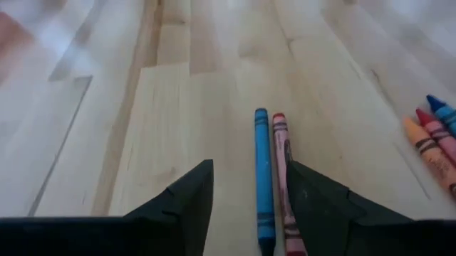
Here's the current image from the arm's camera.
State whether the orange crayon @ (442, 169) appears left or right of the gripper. Right for the orange crayon @ (442, 169).
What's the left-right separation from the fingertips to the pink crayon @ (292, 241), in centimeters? Approximately 1.8 cm right.
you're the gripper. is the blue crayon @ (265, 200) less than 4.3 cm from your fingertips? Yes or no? Yes.
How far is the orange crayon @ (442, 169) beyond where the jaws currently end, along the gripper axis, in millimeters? About 6 mm.
